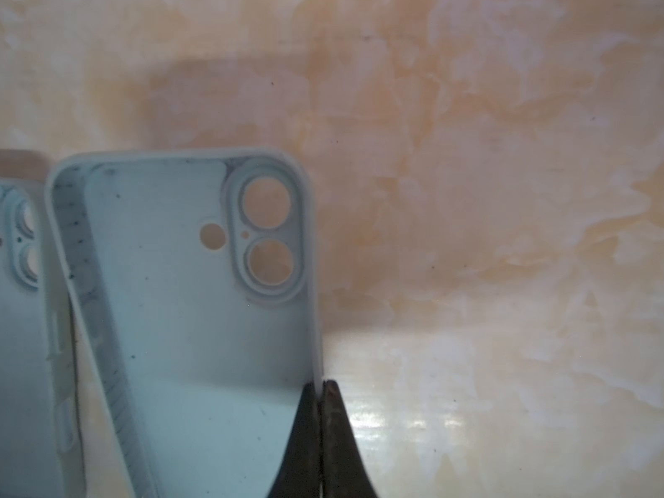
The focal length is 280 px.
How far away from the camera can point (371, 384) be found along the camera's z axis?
4.67 inches

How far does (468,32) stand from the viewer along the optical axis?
0.10 m

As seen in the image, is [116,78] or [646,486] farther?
[646,486]

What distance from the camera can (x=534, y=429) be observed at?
120 millimetres

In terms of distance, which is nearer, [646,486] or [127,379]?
[127,379]

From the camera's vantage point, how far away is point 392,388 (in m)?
0.12

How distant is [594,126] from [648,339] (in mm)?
78

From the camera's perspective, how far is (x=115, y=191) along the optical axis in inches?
3.10

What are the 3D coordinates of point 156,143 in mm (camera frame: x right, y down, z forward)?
(-68, -38, 104)

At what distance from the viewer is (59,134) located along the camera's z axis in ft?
0.34

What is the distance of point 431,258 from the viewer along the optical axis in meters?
0.11

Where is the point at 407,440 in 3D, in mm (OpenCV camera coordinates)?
(31, 75, 122)

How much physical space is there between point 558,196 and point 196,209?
0.406 feet

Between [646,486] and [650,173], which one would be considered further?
[646,486]

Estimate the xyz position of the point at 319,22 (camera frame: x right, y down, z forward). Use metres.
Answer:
(-0.004, -0.075, 0.096)

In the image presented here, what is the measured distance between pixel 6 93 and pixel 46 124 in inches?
0.76

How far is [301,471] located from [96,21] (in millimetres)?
152

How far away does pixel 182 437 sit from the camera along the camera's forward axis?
106 millimetres

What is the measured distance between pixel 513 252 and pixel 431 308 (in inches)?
1.41

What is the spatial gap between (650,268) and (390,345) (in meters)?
0.10

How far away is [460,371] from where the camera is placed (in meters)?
0.12
